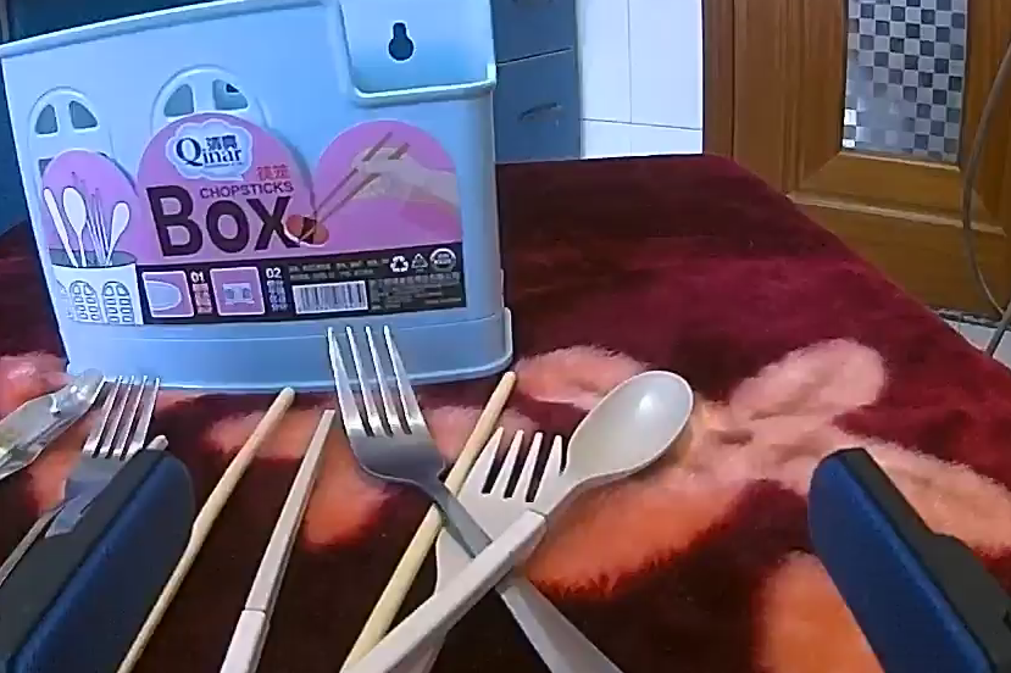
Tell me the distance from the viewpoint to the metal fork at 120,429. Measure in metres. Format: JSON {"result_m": 0.229}
